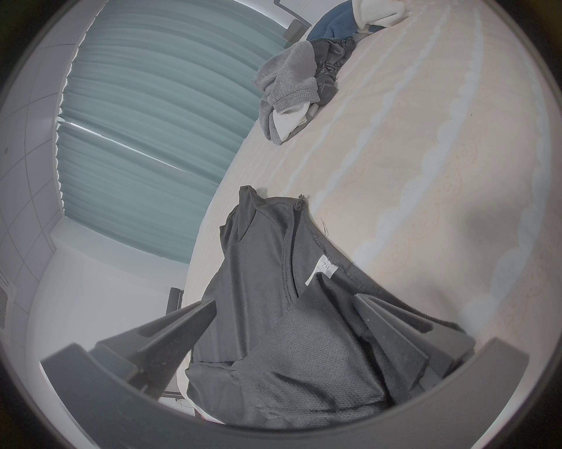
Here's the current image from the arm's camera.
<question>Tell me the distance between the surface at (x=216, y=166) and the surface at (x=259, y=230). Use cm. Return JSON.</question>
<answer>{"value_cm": 147.0}</answer>
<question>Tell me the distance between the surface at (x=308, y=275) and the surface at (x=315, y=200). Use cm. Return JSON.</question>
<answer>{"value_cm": 8.1}</answer>
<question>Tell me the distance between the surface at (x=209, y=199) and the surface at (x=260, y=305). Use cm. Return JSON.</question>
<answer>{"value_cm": 173.7}</answer>
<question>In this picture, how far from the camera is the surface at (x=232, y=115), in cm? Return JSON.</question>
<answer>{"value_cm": 114.6}</answer>
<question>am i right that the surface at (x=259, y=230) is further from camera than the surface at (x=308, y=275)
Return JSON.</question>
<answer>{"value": true}</answer>
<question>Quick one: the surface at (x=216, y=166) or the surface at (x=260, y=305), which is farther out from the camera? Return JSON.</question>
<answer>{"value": "surface at (x=216, y=166)"}</answer>
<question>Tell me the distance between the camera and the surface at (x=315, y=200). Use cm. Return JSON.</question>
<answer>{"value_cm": 16.4}</answer>
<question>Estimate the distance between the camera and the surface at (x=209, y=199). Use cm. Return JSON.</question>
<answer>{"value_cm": 166.1}</answer>
